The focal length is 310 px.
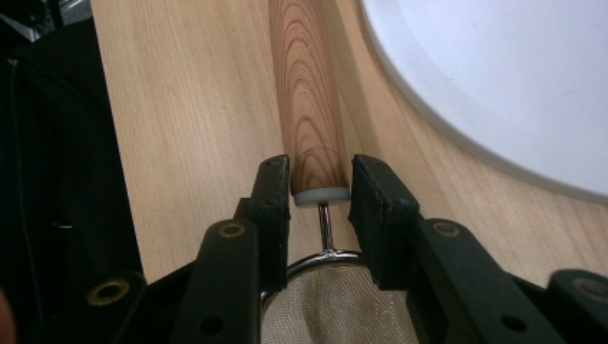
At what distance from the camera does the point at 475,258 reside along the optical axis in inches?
2.43

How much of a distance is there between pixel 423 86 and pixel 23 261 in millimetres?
271

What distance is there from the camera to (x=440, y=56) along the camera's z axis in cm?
11.3

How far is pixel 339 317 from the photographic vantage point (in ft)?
0.402

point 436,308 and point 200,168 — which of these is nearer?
point 436,308

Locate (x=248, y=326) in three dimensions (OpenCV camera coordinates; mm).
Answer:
(-8, 23, 47)

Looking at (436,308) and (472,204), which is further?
(472,204)

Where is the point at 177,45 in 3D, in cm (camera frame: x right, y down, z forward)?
(-6.5, -6.5, 16.0)

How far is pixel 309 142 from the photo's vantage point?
0.329ft

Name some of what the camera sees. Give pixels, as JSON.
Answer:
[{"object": "mesh bowl", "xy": [330, 310]}]

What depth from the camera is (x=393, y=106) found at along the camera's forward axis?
12.6 cm

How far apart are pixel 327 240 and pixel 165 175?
9.6 centimetres

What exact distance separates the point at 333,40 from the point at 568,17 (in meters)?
0.082

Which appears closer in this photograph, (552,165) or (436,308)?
(436,308)

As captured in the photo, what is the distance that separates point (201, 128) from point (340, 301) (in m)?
0.100

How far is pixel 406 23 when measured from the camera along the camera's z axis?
0.384 ft

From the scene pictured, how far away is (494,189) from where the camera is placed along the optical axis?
0.112 m

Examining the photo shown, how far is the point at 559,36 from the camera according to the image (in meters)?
0.103
